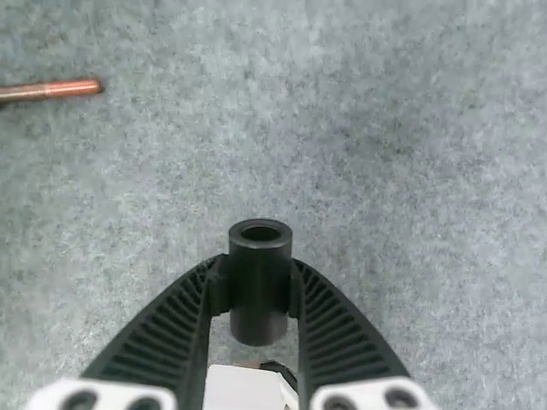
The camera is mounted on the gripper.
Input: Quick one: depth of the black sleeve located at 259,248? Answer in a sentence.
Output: The z-distance from the camera to the black sleeve located at 259,248 is 4.6in.
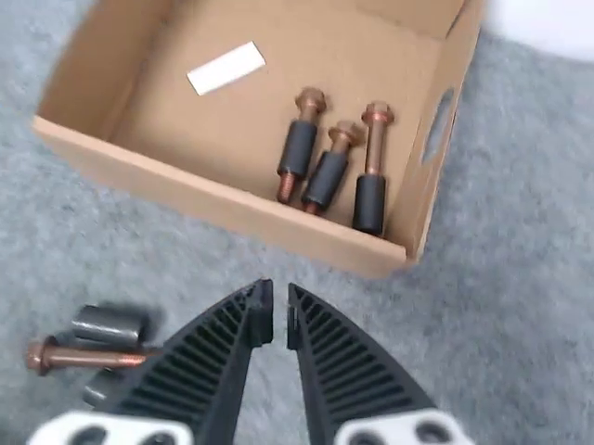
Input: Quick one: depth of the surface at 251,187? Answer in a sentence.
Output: The z-distance from the camera to the surface at 251,187 is 10.2in.
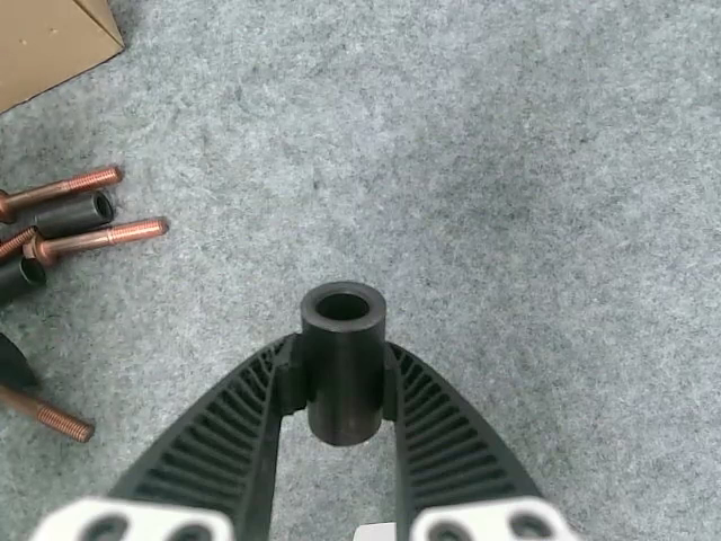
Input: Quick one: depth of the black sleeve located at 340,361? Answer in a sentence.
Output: The z-distance from the camera to the black sleeve located at 340,361 is 4.6in.
